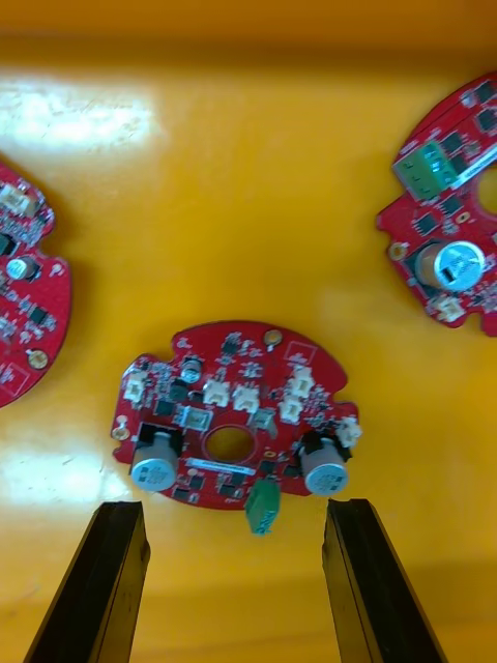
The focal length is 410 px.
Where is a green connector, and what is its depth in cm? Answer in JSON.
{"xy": [263, 505], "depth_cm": 16.1}
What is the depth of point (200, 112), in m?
0.130
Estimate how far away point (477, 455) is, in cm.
18.4
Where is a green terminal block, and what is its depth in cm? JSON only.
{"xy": [429, 171], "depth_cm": 12.9}
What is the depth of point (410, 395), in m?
0.170
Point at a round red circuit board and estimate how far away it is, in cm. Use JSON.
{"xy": [258, 369], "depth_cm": 14.5}
